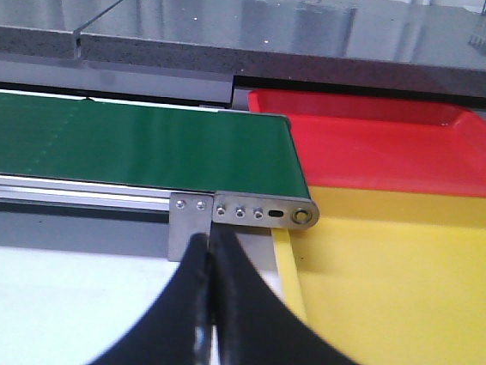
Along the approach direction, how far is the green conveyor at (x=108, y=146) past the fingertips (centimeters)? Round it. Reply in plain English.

The along-axis distance from the fingertips to the green conveyor at (x=108, y=146) works out to 25cm.

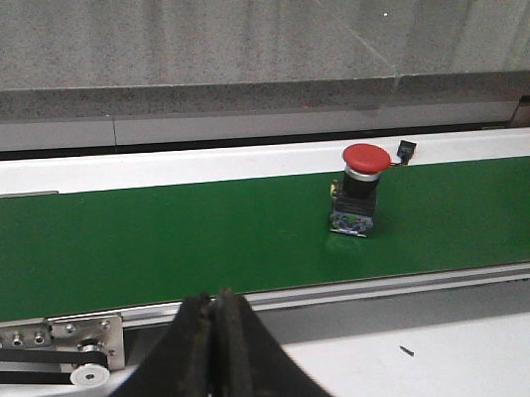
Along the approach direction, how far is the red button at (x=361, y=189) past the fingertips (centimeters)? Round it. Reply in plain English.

The along-axis distance from the fingertips to the red button at (x=361, y=189) works out to 30cm.

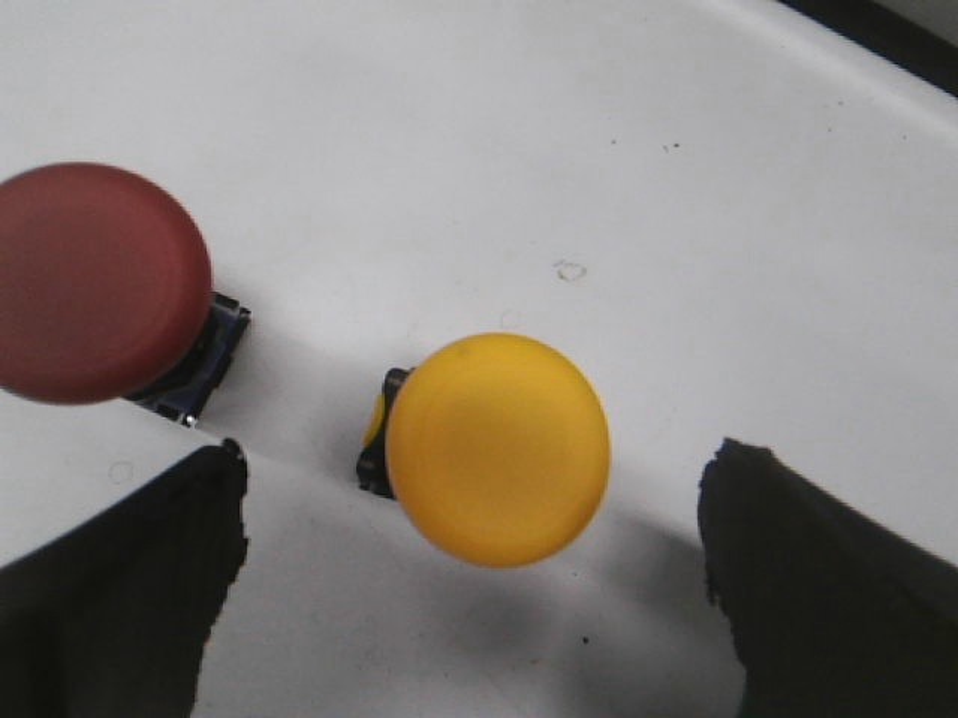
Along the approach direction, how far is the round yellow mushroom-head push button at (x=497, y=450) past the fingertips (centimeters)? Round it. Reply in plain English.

The along-axis distance from the fingertips to the round yellow mushroom-head push button at (x=497, y=450) works out to 1cm.

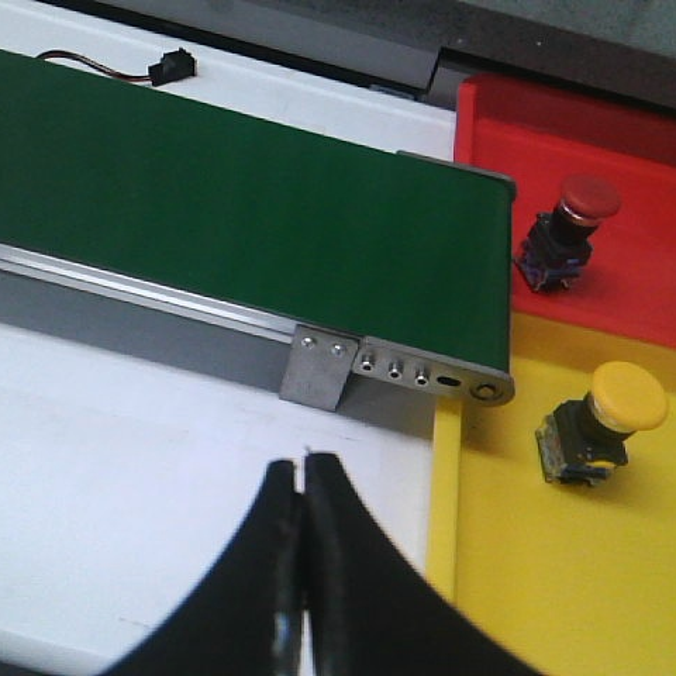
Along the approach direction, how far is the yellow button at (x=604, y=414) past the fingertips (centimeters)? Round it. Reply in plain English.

The along-axis distance from the fingertips to the yellow button at (x=604, y=414) works out to 20cm.

